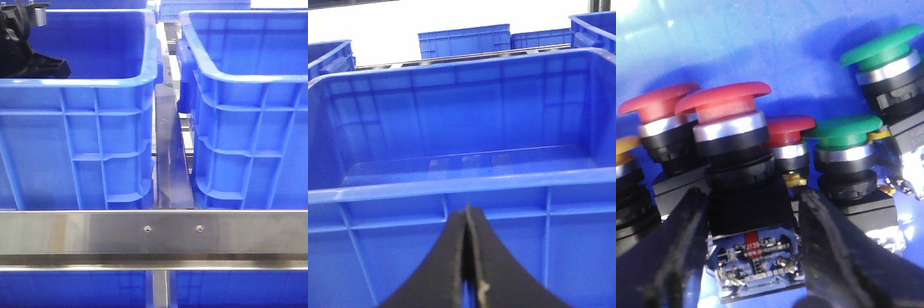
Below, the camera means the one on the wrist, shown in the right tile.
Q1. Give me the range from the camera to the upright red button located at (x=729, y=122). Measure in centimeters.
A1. 10.9

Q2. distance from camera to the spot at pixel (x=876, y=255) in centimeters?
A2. 7.3

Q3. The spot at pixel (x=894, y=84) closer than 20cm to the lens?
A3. Yes

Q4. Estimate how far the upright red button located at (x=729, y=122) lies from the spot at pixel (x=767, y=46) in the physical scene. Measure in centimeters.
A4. 6.9

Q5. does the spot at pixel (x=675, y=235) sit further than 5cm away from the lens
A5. Yes

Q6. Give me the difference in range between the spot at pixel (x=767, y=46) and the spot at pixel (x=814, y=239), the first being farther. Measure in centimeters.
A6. 6.4

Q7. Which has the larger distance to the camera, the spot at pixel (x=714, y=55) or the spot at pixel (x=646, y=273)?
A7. spot at pixel (x=714, y=55)

